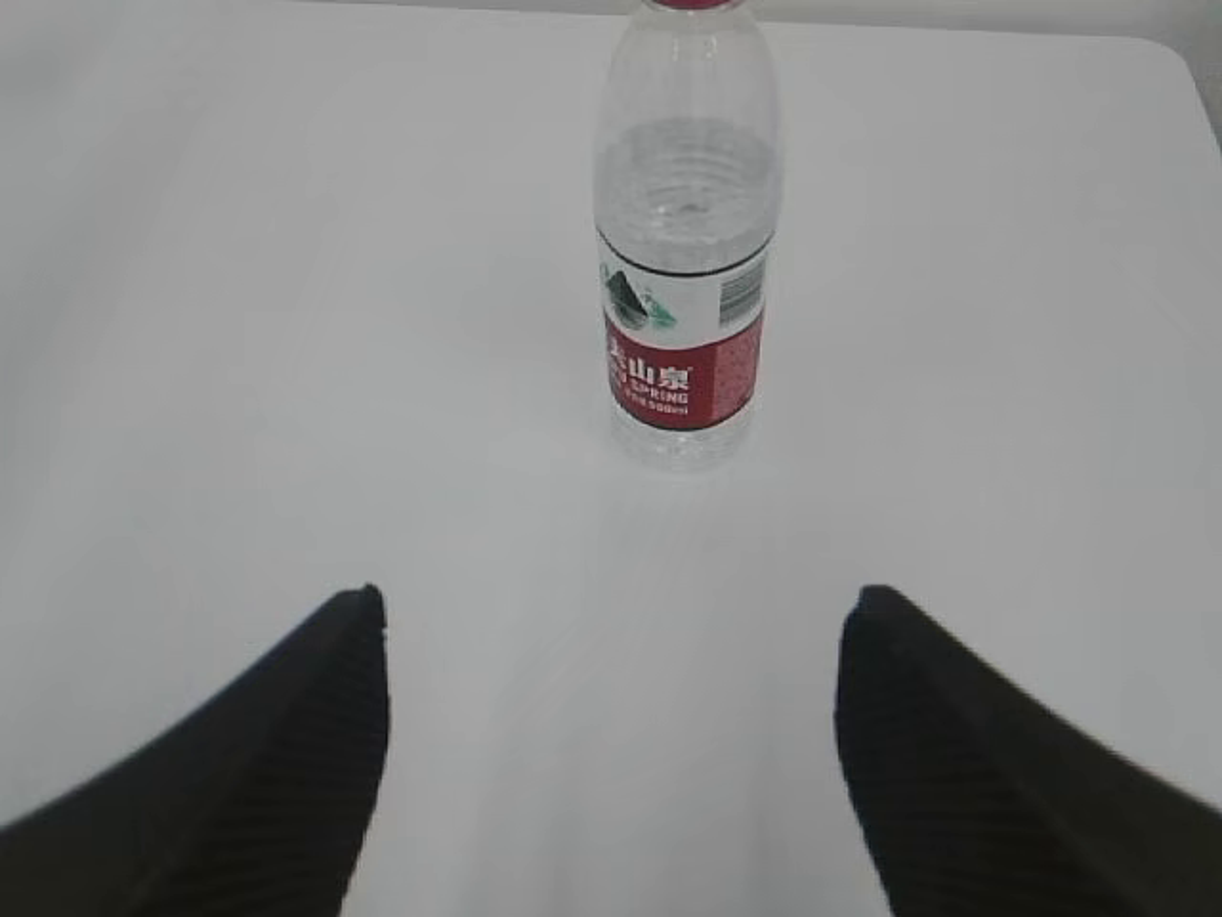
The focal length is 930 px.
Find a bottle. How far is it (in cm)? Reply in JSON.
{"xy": [686, 237], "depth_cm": 29.8}
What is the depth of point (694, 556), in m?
0.382
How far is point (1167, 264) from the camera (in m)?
0.467
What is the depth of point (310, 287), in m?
0.480
